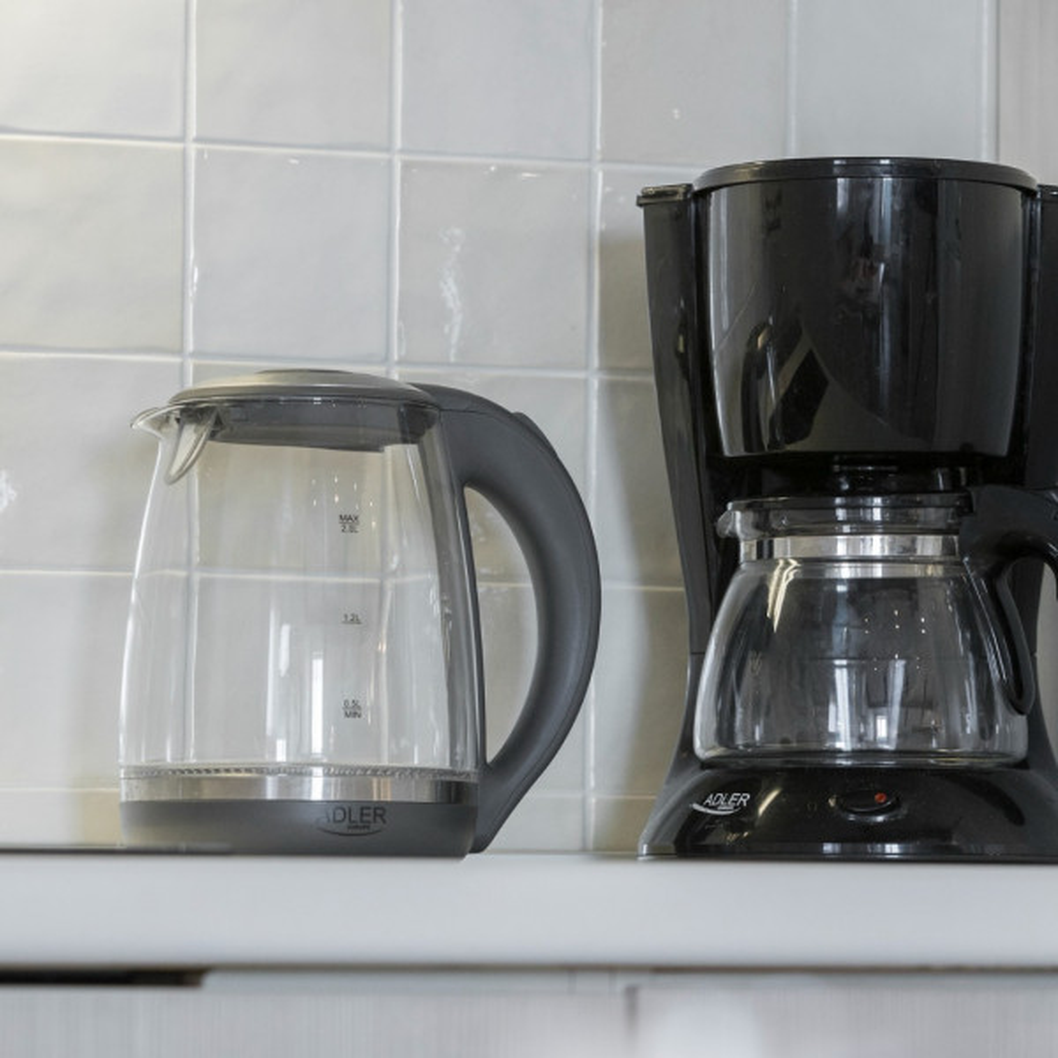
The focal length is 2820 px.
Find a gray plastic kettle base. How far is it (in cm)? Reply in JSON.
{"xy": [302, 826], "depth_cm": 120.1}
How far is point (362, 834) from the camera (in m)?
1.211
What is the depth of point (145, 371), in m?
1.478
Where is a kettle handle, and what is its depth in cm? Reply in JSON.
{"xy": [554, 579], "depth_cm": 133.7}
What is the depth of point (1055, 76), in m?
1.542
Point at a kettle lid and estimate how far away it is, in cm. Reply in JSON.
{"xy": [300, 387], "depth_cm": 124.4}
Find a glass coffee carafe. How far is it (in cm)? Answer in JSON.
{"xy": [854, 639], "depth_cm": 125.3}
